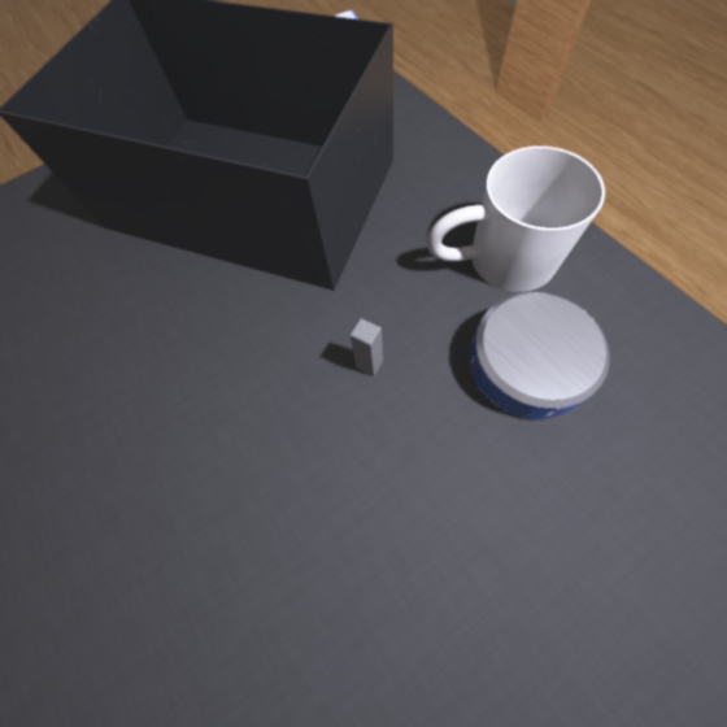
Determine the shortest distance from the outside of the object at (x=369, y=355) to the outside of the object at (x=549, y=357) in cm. 6 cm.
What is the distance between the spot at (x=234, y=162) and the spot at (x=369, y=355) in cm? 14 cm.
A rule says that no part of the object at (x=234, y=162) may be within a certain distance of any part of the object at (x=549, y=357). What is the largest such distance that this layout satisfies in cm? 12 cm.
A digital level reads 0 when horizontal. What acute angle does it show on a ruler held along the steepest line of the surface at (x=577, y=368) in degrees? 0°.
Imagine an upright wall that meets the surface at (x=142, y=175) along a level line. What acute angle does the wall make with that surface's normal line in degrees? 90°.
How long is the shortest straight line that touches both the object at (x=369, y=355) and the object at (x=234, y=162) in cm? 6 cm.
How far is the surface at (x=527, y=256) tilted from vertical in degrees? 2°.
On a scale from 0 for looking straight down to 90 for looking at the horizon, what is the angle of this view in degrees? 24°.
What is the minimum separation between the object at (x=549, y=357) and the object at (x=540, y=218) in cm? 2 cm.
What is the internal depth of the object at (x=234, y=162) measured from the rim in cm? 11 cm.
